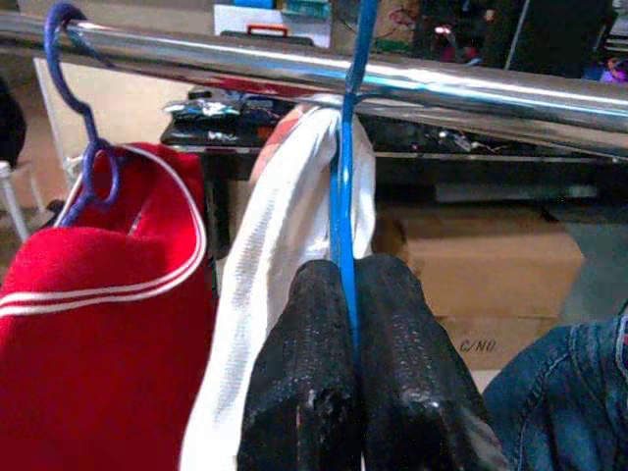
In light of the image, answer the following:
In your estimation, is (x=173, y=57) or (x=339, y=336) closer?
(x=339, y=336)

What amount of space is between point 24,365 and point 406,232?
3.152 ft

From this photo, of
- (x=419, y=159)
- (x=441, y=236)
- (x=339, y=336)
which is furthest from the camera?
(x=441, y=236)

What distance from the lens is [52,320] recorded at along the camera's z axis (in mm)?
186

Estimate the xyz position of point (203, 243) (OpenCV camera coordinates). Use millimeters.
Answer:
(-77, 7, 278)

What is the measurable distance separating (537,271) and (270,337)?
3.634 ft

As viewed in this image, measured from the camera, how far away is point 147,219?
0.27m

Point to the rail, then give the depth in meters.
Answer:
[491,92], 0.135 meters

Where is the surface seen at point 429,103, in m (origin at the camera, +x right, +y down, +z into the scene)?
(0.042, -0.047, 0.142)

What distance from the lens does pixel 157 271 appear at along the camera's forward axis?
248mm

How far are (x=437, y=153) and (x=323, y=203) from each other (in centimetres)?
72.6

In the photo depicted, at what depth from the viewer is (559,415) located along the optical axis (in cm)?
27.6

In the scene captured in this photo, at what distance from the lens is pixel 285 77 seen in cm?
15.5

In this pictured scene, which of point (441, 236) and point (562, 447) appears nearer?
point (562, 447)

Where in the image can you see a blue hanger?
[343, 186]

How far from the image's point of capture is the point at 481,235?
104.9 cm

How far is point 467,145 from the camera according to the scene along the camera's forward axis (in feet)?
2.73

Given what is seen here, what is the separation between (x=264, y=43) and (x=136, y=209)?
15.9 cm

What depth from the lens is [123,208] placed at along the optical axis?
26.2 cm
